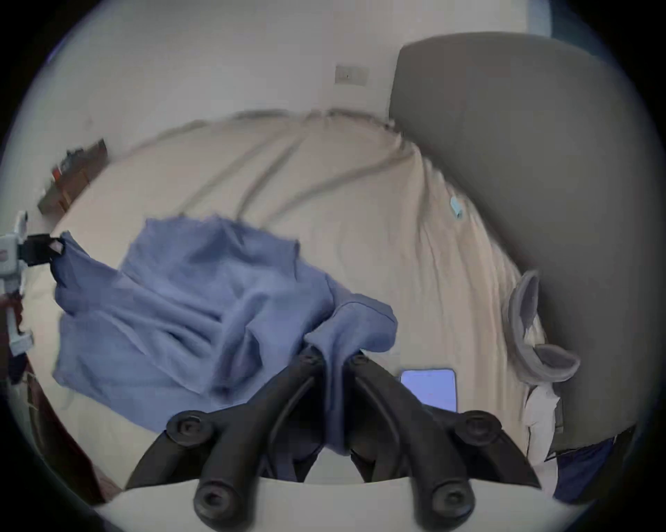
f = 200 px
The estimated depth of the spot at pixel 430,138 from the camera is 21.2 inches.
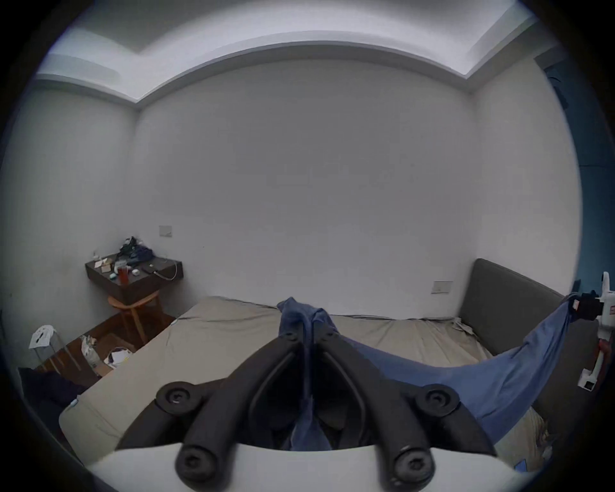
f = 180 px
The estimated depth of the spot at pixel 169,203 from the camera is 46.2 inches.
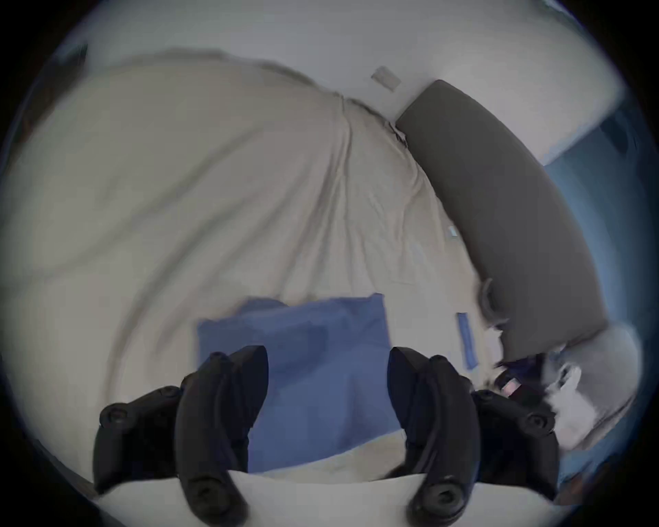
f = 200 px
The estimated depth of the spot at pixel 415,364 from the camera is 3.2 inches.
